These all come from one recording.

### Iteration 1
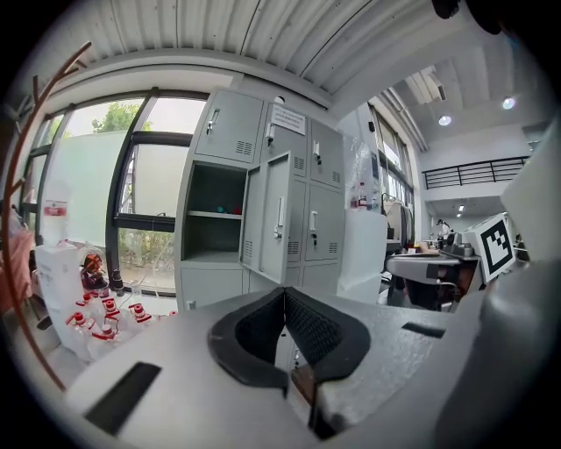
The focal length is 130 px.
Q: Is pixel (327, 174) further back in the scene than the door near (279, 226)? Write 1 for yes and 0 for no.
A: 1

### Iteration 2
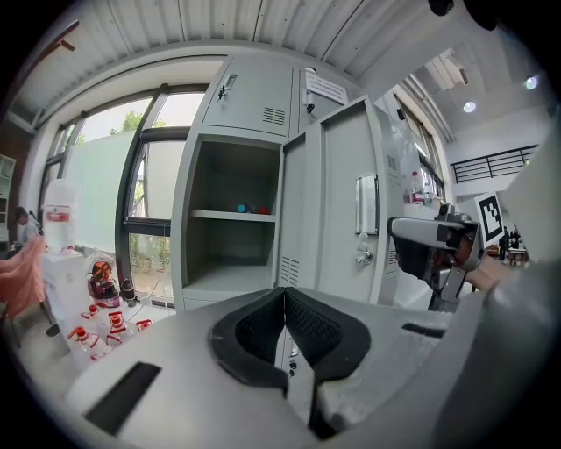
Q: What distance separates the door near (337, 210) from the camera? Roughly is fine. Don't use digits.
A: twenty-two centimetres
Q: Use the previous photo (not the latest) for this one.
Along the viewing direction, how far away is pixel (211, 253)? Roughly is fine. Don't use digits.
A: sixty-five centimetres
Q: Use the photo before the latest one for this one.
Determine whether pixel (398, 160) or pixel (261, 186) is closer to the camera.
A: pixel (261, 186)
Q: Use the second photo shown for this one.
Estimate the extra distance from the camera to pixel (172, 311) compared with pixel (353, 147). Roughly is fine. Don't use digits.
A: sixty centimetres
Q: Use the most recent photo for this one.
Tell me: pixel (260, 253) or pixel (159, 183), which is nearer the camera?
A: pixel (260, 253)
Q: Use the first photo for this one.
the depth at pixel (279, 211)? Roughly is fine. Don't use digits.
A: forty-two centimetres
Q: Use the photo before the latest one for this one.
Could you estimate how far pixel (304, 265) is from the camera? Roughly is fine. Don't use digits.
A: sixty-nine centimetres
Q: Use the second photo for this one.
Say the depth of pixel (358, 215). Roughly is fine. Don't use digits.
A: nineteen centimetres
